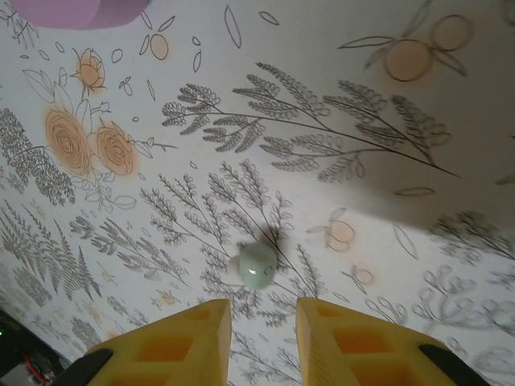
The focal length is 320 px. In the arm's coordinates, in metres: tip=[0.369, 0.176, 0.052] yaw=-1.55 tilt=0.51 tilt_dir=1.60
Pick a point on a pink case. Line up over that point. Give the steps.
Pink case: pixel (54, 14)
Where the gripper would land: (311, 244)
Gap right in the picture ≈ -0.087 m
Gap up in the picture ≈ 0.083 m
Picture right, in the arm's axes = (cos(yaw), sin(yaw)) = (cos(-1.55), sin(-1.55)) = (0.021, -1.000)
Picture up, in the arm's axes = (-sin(yaw), cos(yaw)) = (1.000, 0.021)
Move = gap right × picture right + gap up × picture up = -0.087 × (0.021, -1.000) + 0.083 × (1.000, 0.021) = (0.081, 0.089) m
Goal = tip + move = (0.369, 0.176) + (0.081, 0.089) = (0.450, 0.265) m
Length of the move = √(0.081² + 0.089²) = 0.120 m
Already lined up (within 0.02 m)? 0.120 ≥ 0.02, so no
